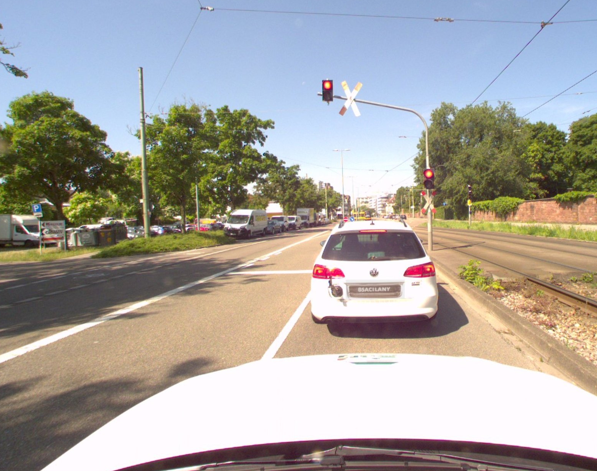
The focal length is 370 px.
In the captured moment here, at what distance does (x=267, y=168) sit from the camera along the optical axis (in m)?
33.9

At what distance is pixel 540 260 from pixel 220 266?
957 cm

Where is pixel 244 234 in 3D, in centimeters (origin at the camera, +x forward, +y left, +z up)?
(3144, 406, 18)

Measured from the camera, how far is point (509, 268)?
8203 mm

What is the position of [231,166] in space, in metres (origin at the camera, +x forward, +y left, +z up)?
(31.94, 5.22, 5.70)

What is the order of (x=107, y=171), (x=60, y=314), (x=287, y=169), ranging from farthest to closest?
(x=287, y=169) → (x=107, y=171) → (x=60, y=314)

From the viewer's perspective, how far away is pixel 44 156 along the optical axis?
2301 centimetres

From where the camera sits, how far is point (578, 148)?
68.1 meters

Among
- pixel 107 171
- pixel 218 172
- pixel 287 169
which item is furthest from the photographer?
pixel 287 169

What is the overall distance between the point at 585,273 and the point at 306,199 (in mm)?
60615

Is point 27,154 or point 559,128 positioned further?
point 559,128

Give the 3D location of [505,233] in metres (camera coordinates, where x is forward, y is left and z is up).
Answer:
(20.30, -12.33, 0.11)

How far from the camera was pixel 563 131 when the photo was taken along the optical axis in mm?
67244

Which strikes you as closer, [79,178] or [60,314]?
[60,314]

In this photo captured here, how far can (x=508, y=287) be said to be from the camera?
6853mm

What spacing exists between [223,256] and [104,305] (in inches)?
352

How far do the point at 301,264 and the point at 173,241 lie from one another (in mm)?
13789

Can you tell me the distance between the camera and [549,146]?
221ft

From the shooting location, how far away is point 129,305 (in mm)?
7211

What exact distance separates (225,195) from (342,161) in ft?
57.9

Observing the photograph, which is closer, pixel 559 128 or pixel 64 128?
pixel 64 128

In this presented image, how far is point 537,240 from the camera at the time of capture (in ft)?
47.6

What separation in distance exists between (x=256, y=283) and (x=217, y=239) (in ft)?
61.7
